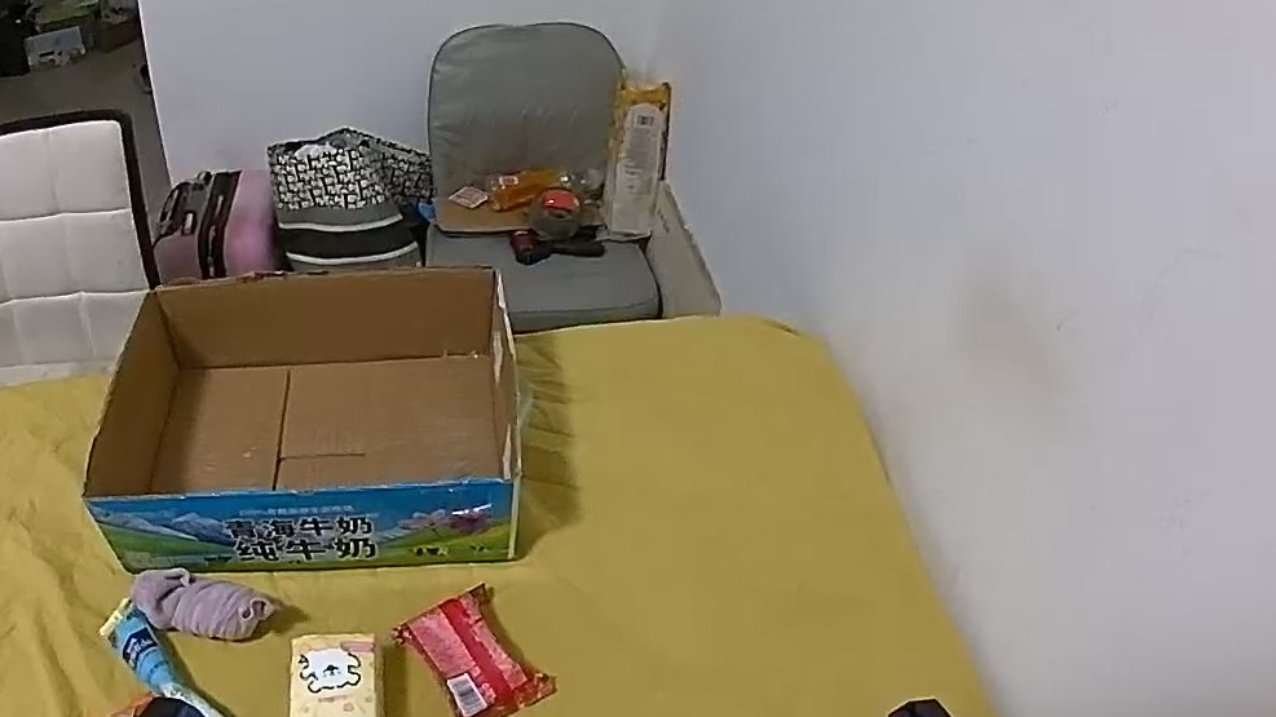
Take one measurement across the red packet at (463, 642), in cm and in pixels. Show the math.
Actual size ≈ 9.7 cm
Opposite edges: (439, 604), (509, 713)
Size in pixels = √((509 - 439)² + (713 - 604)²) = 130 px
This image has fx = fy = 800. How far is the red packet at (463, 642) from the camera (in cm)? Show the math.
Depth = focal length × actual size / size in pixels = 800 × 9.7 / 130 = 59.7 cm
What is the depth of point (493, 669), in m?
0.567
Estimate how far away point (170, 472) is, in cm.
67.4
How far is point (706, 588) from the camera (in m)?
0.629
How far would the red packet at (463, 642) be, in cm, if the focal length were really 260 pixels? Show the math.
Depth = focal length × actual size / size in pixels = 260 × 9.7 / 130 = 19.4 cm
